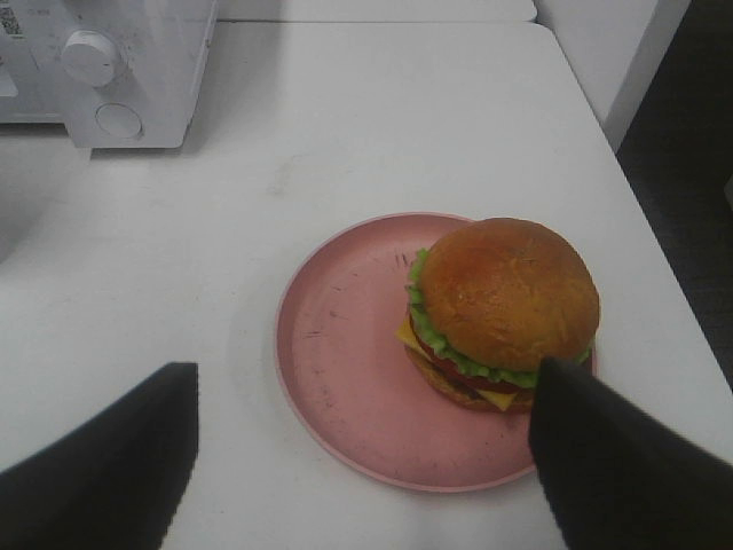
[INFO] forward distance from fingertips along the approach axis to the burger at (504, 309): 16.5 cm.
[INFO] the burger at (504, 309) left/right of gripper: Right.
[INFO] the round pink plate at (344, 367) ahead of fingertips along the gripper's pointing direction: 22.3 cm.
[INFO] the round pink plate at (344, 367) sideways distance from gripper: Left: 1.0 cm.
